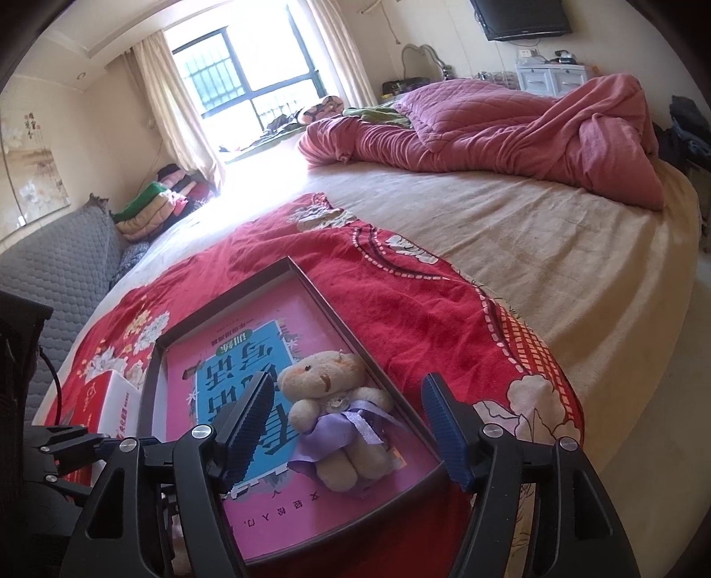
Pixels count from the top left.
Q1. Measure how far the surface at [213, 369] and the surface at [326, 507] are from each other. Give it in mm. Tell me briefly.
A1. approx 196 millimeters

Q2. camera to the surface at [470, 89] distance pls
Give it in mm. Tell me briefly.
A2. The surface at [470, 89] sits about 589 millimeters away.

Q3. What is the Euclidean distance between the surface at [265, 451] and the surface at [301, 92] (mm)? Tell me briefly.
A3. Estimated: 3952 millimeters.

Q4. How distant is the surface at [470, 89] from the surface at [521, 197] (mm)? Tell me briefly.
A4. I'd say 576 millimeters.

